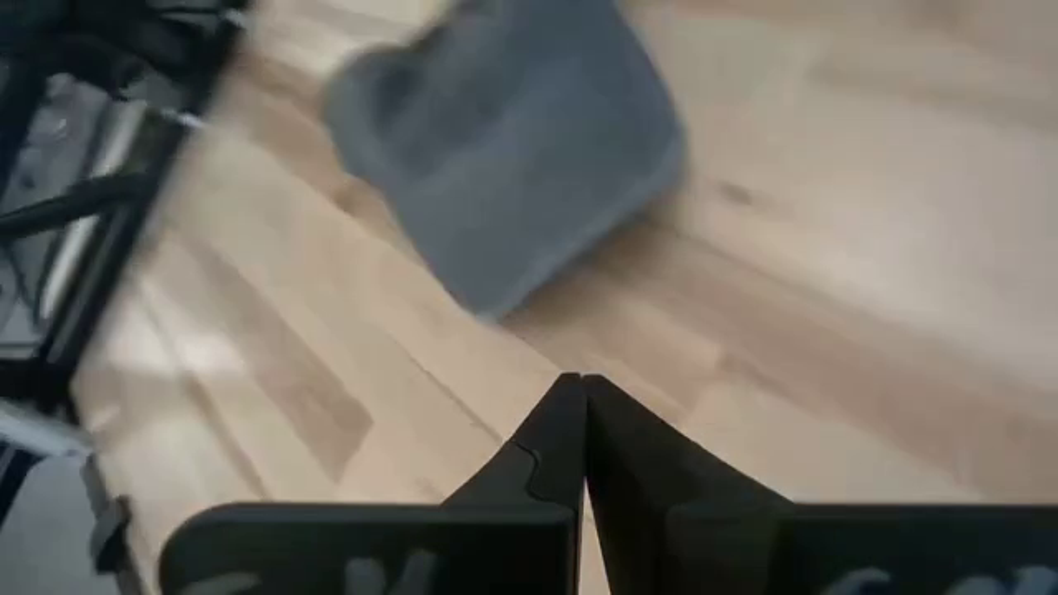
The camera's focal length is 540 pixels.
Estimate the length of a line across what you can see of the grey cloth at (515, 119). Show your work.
Real span ≈ 14.5 cm
Edges: (395, 212), (631, 31)
Span in pixels = √((631 − 395)² + (212 − 31)²) = 297 px
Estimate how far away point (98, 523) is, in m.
0.45
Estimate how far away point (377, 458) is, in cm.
30.2
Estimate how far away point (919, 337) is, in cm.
18.1
